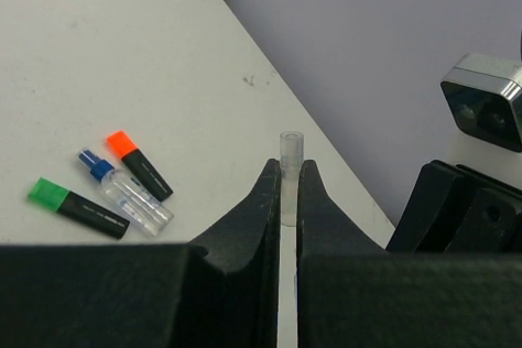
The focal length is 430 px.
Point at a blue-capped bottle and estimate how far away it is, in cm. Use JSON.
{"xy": [123, 189], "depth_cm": 48.9}
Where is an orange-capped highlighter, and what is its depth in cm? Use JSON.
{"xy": [121, 144], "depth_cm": 53.6}
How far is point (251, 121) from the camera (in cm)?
74.1
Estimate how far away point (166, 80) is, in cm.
67.5
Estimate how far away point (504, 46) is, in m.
0.689
